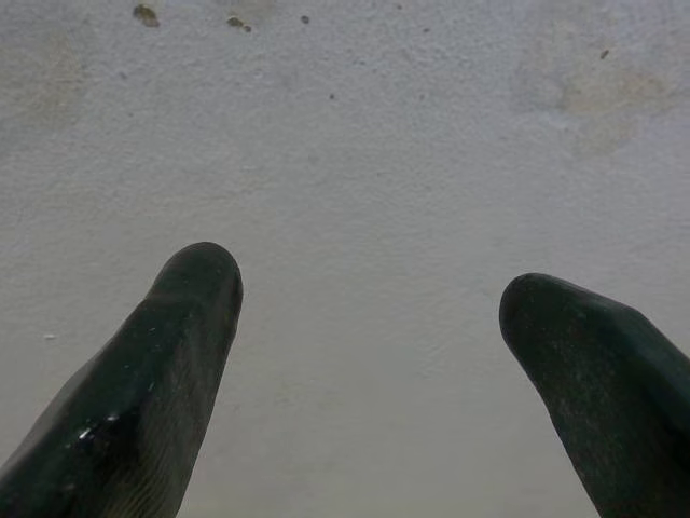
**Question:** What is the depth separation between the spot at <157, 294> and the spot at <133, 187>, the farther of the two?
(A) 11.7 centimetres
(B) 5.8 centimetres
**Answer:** (A)

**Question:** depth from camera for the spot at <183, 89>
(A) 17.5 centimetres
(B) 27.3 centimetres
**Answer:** (A)

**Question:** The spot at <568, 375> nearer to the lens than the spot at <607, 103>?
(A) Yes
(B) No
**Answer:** (A)

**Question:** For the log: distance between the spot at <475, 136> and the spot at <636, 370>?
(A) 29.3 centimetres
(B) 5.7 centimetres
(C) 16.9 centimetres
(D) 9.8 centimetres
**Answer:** (C)

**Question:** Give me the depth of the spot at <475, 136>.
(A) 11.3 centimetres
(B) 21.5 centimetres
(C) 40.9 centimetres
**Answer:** (B)

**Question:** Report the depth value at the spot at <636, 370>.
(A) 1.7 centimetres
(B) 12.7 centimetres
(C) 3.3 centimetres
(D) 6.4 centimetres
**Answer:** (D)

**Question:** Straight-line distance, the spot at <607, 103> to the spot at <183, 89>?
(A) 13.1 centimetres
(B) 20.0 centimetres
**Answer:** (B)

